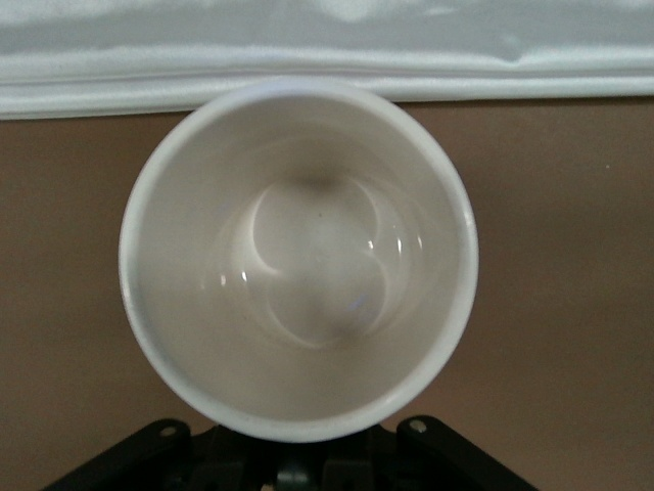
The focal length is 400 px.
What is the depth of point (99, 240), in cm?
25.8
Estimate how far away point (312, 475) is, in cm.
9.8
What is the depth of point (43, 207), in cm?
25.8
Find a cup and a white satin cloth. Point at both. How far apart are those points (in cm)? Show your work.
Cup: pixel (298, 234), depth ~ 18.5 cm
White satin cloth: pixel (76, 56), depth ~ 23.8 cm
Difference across the image ~ 17.7 cm
Depth difference = 23.8 - 18.5 = 5.3 cm
Straight-line distance = sqrt(difference across the image**2 + depth difference**2) = sqrt(17.7**2 + 5.3**2) = 18.5 cm
